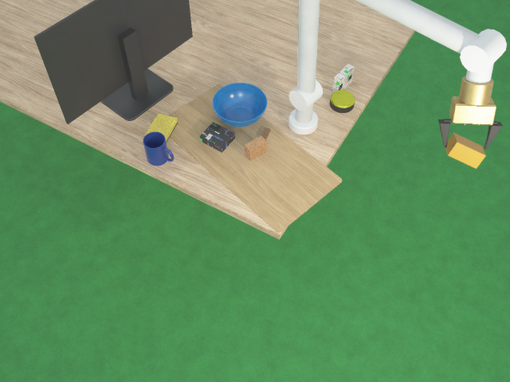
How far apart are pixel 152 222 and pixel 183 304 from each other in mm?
440

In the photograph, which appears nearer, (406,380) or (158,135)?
(158,135)

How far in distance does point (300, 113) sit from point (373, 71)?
0.411m

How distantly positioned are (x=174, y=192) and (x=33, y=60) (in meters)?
0.898

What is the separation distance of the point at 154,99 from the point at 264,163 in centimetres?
47.0

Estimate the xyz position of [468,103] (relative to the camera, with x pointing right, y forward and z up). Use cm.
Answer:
(52.7, 146.2, 21.5)

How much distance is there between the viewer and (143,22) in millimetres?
1914

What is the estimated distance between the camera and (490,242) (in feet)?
8.704

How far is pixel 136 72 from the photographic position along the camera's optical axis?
1.981 meters

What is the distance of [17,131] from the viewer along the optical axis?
9.941ft

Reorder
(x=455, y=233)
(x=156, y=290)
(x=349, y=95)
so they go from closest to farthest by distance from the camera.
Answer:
(x=349, y=95), (x=156, y=290), (x=455, y=233)

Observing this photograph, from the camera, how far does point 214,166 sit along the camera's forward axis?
6.247 feet

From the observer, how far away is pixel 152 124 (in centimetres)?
197.5

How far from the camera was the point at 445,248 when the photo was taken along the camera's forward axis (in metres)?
2.634

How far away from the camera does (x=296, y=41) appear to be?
2.260 meters

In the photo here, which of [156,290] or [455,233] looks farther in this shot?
[455,233]

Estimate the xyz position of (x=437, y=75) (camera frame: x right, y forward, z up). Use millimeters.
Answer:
(1009, 3278, 640)
